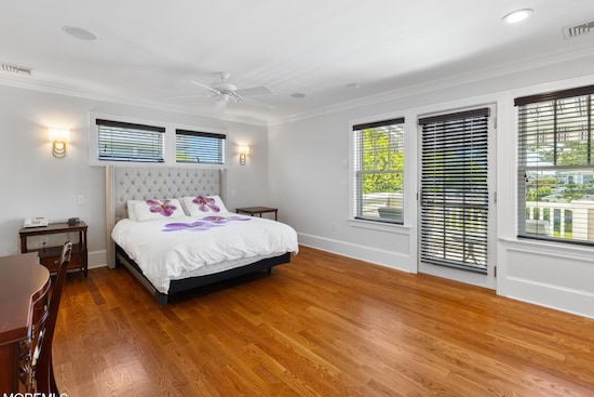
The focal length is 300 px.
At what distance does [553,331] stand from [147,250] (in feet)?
12.5

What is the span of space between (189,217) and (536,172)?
4492 mm

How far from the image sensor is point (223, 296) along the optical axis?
3.34 meters

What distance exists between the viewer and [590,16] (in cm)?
220

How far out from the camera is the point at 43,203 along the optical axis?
13.2 feet

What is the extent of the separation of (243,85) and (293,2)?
2.00 metres

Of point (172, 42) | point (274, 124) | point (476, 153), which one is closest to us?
point (172, 42)

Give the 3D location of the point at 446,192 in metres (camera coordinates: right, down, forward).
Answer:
(1.93, -0.09, 3.77)

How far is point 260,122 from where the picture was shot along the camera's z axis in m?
6.25

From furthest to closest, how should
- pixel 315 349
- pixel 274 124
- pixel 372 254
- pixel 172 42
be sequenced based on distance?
pixel 274 124 > pixel 372 254 > pixel 172 42 > pixel 315 349

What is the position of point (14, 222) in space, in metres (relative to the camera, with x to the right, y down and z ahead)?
(-3.54, 0.29, 3.86)

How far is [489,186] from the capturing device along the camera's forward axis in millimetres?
3391

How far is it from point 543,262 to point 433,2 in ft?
9.03

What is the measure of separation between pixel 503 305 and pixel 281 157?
4406 mm

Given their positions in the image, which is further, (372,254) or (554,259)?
(372,254)

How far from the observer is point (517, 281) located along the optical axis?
317cm

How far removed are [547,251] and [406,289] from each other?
4.80ft

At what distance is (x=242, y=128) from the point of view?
5.98 m

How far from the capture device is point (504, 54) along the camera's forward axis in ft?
9.47

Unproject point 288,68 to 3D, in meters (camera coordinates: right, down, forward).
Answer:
(-0.09, -1.50, 3.38)

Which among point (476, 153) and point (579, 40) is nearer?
point (579, 40)

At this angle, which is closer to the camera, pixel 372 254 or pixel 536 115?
pixel 536 115

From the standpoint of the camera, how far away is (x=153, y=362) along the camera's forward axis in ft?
7.17
